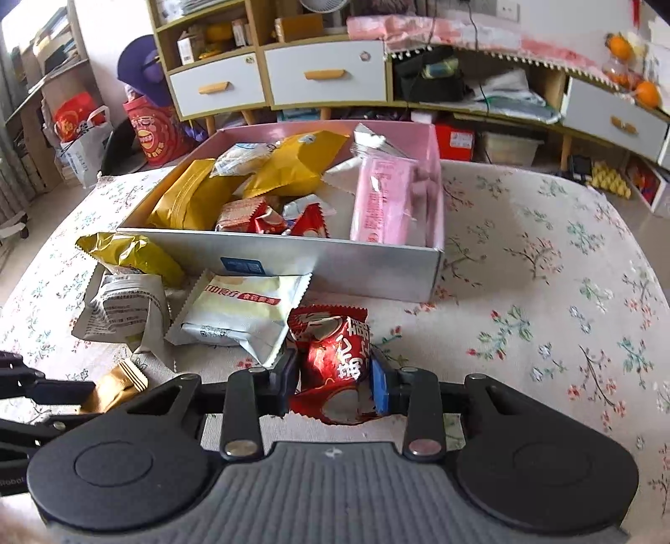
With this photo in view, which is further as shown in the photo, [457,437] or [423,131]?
[423,131]

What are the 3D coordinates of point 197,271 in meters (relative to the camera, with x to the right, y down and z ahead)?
(-0.104, -0.010, 0.223)

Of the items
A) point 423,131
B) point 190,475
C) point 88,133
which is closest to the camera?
point 190,475

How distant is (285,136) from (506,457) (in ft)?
1.150

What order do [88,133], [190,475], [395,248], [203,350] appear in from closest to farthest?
1. [190,475]
2. [395,248]
3. [203,350]
4. [88,133]

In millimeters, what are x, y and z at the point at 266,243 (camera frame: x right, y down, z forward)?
(-39, -25, 183)

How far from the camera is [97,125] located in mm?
1046

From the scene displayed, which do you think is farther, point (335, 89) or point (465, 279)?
point (335, 89)

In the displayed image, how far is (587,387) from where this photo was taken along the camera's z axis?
137mm

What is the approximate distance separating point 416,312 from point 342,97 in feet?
2.866

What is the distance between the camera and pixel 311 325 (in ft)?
0.439

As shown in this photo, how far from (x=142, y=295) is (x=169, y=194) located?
0.108m

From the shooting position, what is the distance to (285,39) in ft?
2.292

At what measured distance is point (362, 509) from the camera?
0.135 feet

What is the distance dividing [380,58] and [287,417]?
91.6 centimetres

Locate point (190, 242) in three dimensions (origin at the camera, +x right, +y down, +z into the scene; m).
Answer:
(-0.098, -0.029, 0.199)

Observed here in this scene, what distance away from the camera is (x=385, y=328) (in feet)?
0.608

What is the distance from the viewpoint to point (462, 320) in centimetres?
18.3

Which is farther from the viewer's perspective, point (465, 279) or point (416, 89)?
point (416, 89)

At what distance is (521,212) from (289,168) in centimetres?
21.3

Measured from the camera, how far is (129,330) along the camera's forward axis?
166mm

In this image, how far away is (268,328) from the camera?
174 millimetres

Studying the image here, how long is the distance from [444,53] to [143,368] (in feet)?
3.096
